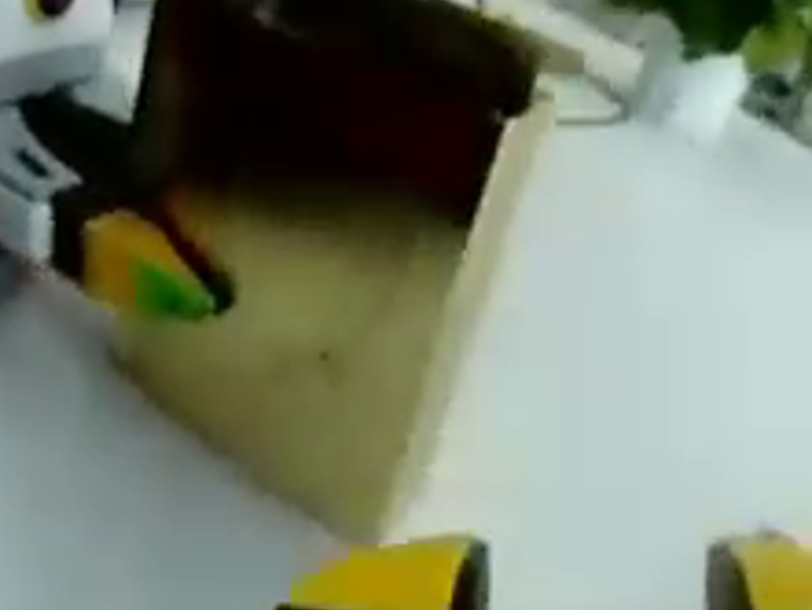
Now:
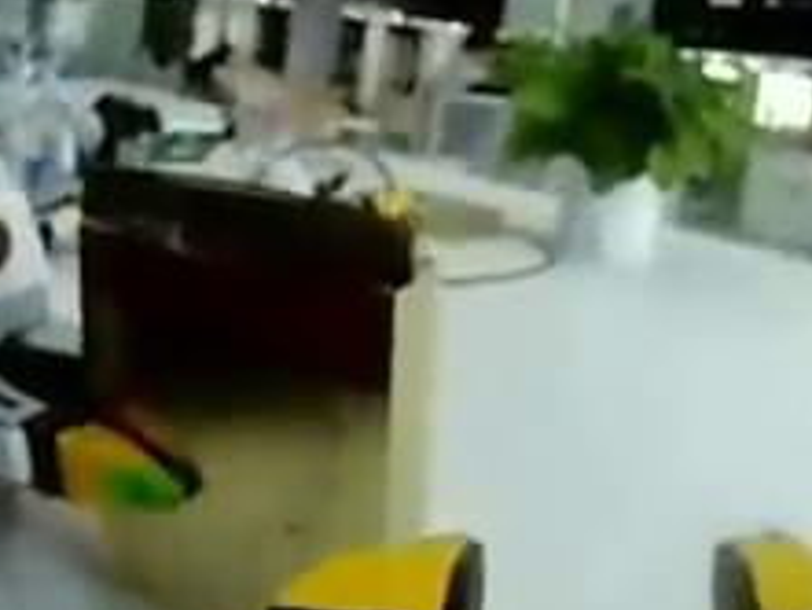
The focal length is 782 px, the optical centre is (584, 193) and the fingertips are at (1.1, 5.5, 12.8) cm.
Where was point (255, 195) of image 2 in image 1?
out of view
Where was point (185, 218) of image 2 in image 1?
out of view
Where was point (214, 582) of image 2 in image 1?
[234, 380]
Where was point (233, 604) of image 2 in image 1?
[247, 418]
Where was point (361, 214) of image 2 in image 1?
[486, 24]
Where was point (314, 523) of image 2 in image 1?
[357, 350]
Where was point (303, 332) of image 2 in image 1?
[391, 140]
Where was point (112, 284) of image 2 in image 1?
[181, 49]
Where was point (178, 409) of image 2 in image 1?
[230, 202]
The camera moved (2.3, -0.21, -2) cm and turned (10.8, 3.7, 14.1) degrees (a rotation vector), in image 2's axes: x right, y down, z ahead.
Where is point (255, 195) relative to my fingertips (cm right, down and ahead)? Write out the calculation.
Match in image 1: out of view, so can't triangulate
Depth by eye ~ 21.5 cm
Right of the camera ~ -9.7 cm
Down from the camera ~ 0.1 cm
From the fingertips = (right, down, depth) - fingertips = (-9.7, 0.1, 21.5) - (1.1, 5.5, 12.8) = (-10.8, -5.4, 8.7) cm
Would closing now pinch that exact spot? no
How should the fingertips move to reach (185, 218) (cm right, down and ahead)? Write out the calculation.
Match in image 1: out of view, so can't triangulate
Depth by eye ~ 21.6 cm
Right of the camera ~ -12.2 cm
Down from the camera ~ 0.8 cm
From the fingertips = (right, down, depth) - fingertips = (-12.2, 0.8, 21.6) - (1.1, 5.5, 12.8) = (-13.3, -4.7, 8.8) cm
Would closing now pinch that exact spot? no
